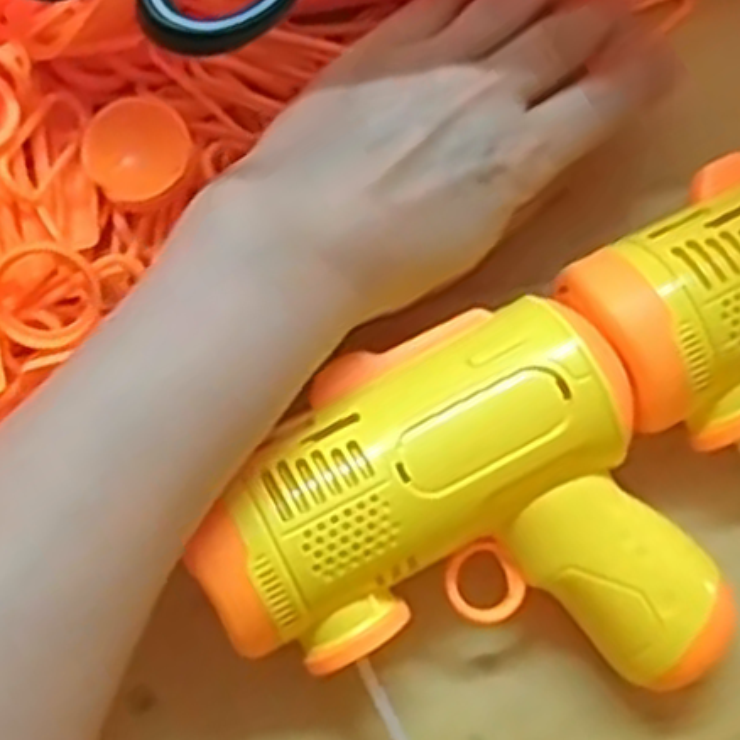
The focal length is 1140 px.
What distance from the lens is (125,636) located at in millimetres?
262

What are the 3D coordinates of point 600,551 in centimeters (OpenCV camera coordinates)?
(6.5, 5.1, 33.9)

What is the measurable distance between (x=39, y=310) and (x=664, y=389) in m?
0.193

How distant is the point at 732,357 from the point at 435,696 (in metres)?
0.137

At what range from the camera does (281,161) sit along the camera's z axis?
12.53 inches

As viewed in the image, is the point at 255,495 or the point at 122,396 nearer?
the point at 122,396

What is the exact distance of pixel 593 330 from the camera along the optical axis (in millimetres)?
344

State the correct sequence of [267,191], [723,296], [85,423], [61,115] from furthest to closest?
[61,115], [723,296], [267,191], [85,423]

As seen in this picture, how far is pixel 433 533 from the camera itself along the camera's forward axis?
12.77 inches

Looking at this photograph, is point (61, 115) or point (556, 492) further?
point (61, 115)

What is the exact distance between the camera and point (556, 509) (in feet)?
1.119

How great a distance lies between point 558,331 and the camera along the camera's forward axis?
0.333 meters

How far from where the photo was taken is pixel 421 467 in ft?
1.056

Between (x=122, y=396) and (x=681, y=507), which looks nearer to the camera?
(x=122, y=396)

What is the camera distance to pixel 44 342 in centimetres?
35.7

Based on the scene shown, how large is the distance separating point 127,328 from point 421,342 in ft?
0.322

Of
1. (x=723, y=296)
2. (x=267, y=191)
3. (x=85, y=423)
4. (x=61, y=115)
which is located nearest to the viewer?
(x=85, y=423)

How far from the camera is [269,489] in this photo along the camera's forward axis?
31.9cm

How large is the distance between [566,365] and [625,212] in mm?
93

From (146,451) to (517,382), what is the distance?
11.1 centimetres

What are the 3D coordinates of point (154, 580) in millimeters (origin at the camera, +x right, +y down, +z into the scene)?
(-51, 49, 272)

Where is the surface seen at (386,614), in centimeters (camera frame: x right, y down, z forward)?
(0.4, 7.0, 34.0)

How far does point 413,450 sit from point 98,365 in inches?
3.69
